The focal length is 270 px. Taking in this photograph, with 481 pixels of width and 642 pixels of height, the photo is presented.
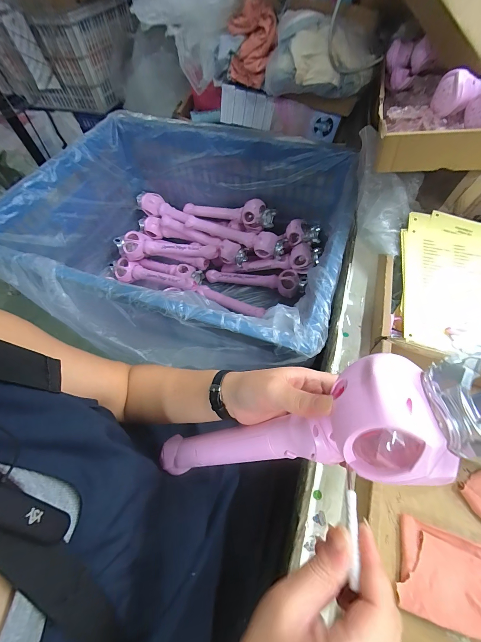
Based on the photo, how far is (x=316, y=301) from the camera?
18.24 inches

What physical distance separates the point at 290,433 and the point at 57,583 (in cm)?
19.4

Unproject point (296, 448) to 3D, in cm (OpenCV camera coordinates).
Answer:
(4.9, 11.2, 23.4)

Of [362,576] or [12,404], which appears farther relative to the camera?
[12,404]

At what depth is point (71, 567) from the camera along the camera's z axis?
0.621ft

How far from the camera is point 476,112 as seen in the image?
38.3 cm

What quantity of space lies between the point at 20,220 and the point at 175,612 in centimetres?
84.8

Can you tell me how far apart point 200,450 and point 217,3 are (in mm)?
864

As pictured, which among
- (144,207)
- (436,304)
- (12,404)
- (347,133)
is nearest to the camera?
(12,404)

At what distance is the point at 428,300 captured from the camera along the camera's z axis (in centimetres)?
42.0

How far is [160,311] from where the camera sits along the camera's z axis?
46.7 centimetres

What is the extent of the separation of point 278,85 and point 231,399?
0.727 metres

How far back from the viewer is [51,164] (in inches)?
28.12

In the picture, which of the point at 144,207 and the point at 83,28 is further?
the point at 83,28

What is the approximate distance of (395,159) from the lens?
0.421 meters

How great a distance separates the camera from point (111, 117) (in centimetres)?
79.5

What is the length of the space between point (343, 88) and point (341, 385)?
73.5 cm

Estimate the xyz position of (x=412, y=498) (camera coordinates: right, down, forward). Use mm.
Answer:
(212, 218, 327)

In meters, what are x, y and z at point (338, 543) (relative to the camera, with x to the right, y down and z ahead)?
(0.062, 0.139, 0.166)

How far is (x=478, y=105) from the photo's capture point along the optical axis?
379mm

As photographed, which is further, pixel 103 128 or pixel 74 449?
pixel 103 128

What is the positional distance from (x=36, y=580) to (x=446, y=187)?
0.724 m

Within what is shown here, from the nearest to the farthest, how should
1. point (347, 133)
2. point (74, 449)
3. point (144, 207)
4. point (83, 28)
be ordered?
point (74, 449), point (347, 133), point (144, 207), point (83, 28)
